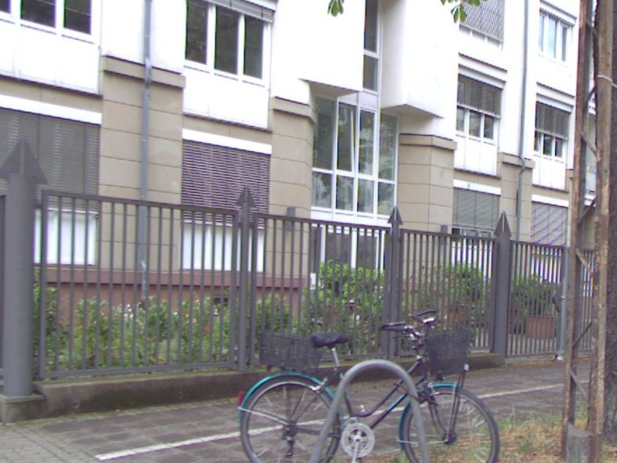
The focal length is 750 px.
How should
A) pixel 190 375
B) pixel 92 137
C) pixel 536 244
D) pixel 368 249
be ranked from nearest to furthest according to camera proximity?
pixel 190 375
pixel 368 249
pixel 536 244
pixel 92 137

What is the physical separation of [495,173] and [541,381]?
40.1 feet

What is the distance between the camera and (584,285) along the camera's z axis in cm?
554

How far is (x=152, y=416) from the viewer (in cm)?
703

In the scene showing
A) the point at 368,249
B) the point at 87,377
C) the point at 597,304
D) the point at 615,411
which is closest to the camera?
the point at 597,304

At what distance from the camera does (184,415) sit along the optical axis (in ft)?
23.4

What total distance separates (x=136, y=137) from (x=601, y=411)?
10387 mm

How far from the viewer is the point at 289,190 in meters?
16.4

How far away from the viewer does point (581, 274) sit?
5482 mm

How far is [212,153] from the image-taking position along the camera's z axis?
18.0 m

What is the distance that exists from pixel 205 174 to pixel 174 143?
139 inches

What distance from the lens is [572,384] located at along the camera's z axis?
5422mm

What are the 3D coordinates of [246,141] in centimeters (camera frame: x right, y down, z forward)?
(-125, -175, 1574)

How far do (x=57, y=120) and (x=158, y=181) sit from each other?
6.81 feet

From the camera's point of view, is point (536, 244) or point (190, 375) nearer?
point (190, 375)

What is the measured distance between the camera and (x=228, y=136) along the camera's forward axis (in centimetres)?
1549

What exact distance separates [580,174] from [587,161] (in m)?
0.14

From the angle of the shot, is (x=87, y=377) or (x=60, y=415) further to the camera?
(x=87, y=377)

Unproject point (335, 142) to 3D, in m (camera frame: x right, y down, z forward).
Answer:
(0.67, -2.02, 18.12)

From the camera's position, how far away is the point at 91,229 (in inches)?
539

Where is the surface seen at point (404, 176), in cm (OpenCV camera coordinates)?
(250, -135, 1942)

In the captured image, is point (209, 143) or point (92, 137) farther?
point (209, 143)

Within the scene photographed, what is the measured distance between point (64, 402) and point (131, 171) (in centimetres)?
754
